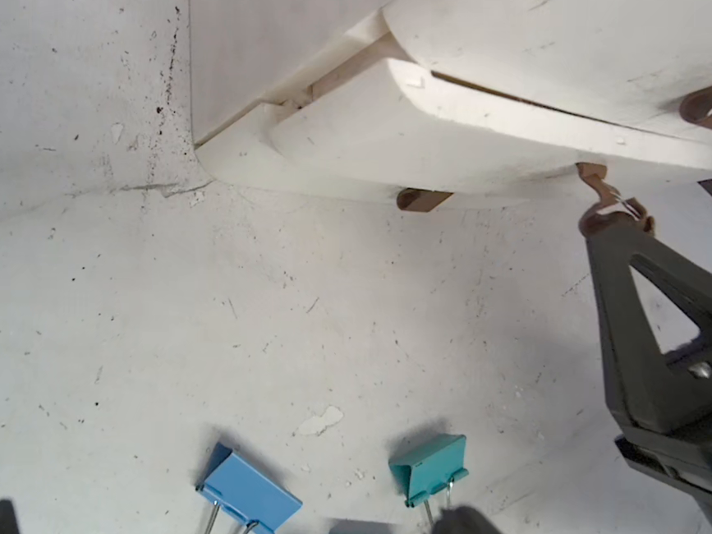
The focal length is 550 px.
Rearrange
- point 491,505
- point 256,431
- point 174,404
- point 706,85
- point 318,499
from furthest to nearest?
point 491,505
point 318,499
point 256,431
point 174,404
point 706,85

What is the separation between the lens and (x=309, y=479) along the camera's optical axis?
32.6 centimetres

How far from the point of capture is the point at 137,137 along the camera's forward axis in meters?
0.279

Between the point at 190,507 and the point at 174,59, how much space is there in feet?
0.748

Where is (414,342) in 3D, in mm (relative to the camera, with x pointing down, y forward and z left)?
(46, 391, -35)

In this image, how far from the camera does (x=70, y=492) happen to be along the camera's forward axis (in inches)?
9.52

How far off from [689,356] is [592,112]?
107 millimetres

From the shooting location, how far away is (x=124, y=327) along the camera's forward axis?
0.870 feet

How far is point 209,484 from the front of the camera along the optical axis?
0.917 ft

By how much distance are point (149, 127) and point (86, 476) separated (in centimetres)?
16.9

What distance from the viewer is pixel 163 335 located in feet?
0.914

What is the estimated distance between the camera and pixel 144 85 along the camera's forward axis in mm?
284

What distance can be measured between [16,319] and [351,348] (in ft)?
0.645

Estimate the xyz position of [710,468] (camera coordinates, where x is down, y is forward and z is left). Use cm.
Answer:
(6.8, 24.4, -12.6)

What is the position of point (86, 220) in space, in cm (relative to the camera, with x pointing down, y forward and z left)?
(-2.2, 25.7, 13.6)

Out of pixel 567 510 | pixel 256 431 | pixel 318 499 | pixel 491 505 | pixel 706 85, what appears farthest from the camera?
pixel 567 510

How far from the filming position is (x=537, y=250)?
491 mm

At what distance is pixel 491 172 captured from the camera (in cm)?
28.4

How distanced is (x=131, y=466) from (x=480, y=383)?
0.255m

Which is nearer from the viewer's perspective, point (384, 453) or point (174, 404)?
point (174, 404)

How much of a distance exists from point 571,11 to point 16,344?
246 millimetres

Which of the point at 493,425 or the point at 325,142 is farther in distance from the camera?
the point at 493,425
